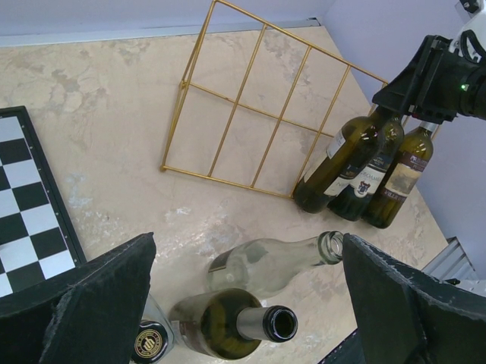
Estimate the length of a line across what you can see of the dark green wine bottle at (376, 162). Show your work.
Real size ≈ 20.8 cm
Edges: (340, 216), (402, 127)
Size in the image = √((402 − 340)² + (216 − 127)²) = 108 px
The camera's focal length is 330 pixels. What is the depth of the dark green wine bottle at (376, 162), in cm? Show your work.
Depth = focal length × real size / size in the image = 330 × 20.8 / 108 = 63.6 cm
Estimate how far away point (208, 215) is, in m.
0.578
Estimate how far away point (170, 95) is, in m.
0.628
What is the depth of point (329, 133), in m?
0.793
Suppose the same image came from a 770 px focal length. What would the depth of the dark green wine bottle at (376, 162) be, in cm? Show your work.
Depth = focal length × real size / size in the image = 770 × 20.8 / 108 = 148.3 cm
